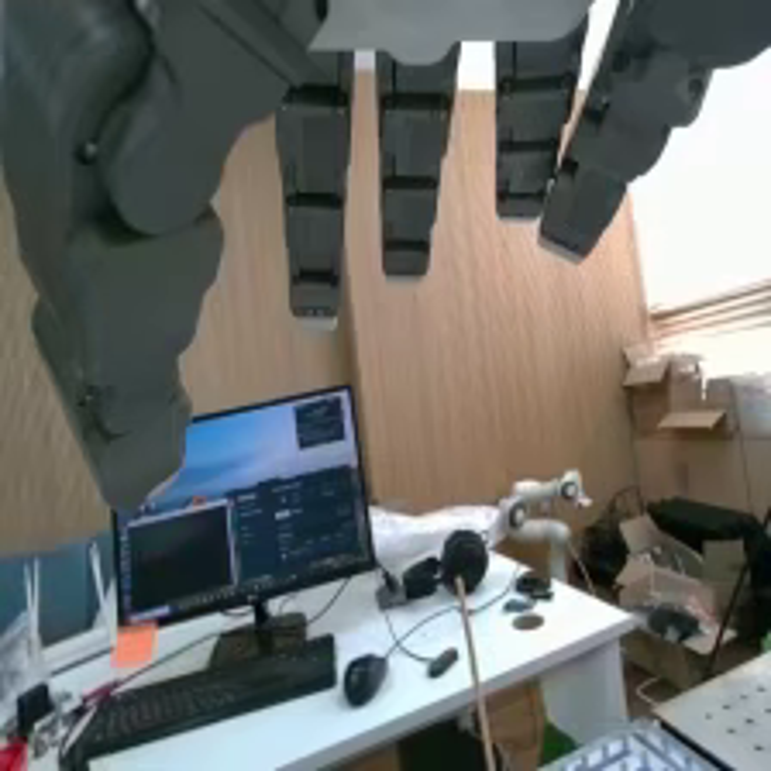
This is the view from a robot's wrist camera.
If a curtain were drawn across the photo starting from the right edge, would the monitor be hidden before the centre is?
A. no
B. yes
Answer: A
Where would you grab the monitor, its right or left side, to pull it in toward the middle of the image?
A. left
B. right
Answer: B
